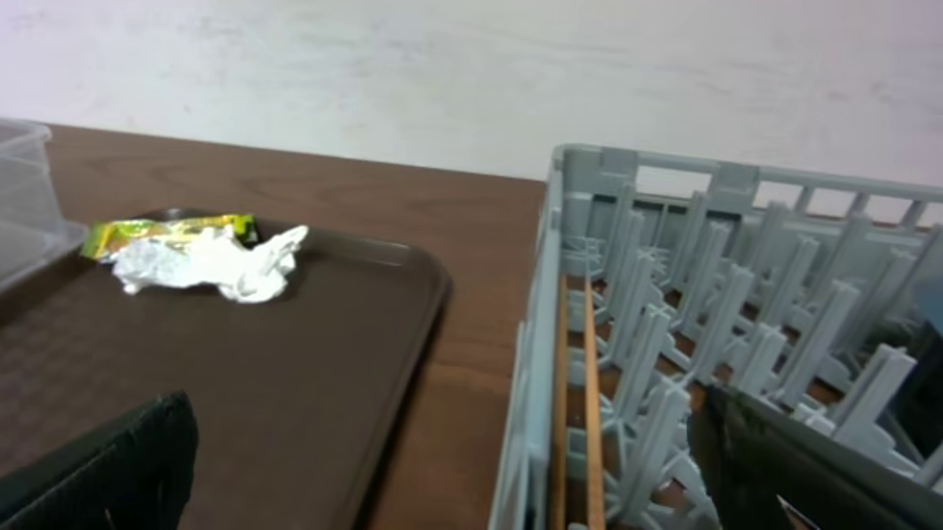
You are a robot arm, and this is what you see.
left or right of the jaws: the grey dishwasher rack at (599, 176)
Answer in JSON.
Answer:
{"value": "right"}
Along the approach vector, what's the offset from the TCP to the grey dishwasher rack at (599, 176)? [cm] Answer in JSON.
Answer:
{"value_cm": 34.9}
The gripper must shift which way to line up with the crumpled white tissue at (219, 266), left or right? Answer in JSON.
Answer:
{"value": "left"}
Compute the distance along the gripper's forward axis from the finger tips to the crumpled white tissue at (219, 266). [cm] Answer in JSON.
Answer:
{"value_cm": 27.3}
